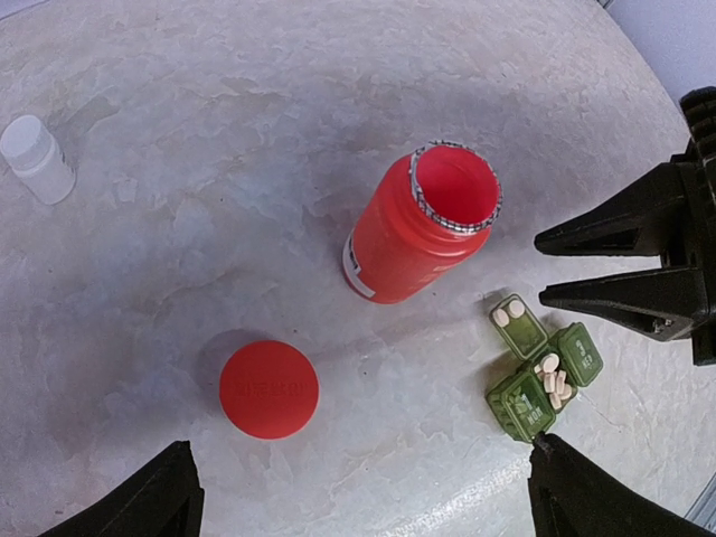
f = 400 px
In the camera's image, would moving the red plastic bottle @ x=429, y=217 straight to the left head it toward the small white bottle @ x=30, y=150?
Yes

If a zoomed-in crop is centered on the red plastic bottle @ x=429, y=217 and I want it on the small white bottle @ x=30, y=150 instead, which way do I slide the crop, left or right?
Left

